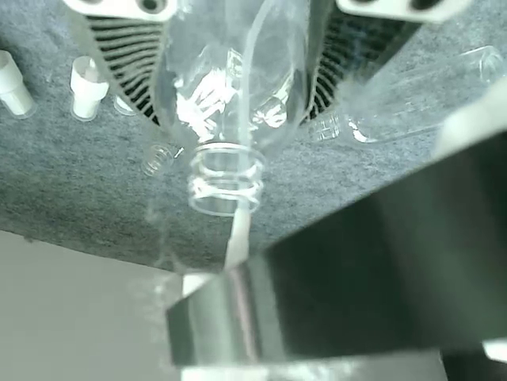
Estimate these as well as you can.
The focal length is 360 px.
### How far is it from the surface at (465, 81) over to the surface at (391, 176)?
Measured in 3D, the distance from the surface at (465, 81) to the surface at (391, 176) is 10.1 cm.

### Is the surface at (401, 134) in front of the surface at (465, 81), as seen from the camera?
no

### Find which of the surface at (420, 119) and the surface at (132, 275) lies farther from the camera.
For the surface at (420, 119) versus the surface at (132, 275), the deeper object is the surface at (132, 275).

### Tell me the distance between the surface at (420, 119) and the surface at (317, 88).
The surface at (317, 88) lies at a distance from the surface at (420, 119) of about 20.1 cm.

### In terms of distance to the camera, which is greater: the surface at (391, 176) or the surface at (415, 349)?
Measured from the camera, the farther of the surface at (391, 176) and the surface at (415, 349) is the surface at (391, 176).

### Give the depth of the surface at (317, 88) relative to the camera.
The range from the camera to the surface at (317, 88) is 9.9 cm.

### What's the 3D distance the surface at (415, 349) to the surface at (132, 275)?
The distance from the surface at (415, 349) to the surface at (132, 275) is 44.2 cm.

